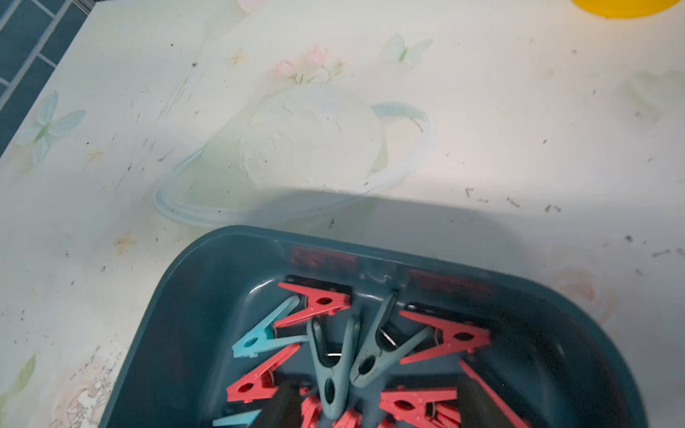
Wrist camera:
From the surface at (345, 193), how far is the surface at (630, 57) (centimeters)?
About 23.9 cm.
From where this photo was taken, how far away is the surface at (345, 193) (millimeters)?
250 mm.
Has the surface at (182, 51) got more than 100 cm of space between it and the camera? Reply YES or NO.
NO
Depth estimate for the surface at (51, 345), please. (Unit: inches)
That's 11.8 in.
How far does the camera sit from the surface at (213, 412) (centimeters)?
Somewhere near 21.5 cm.
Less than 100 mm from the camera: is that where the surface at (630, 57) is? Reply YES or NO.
NO
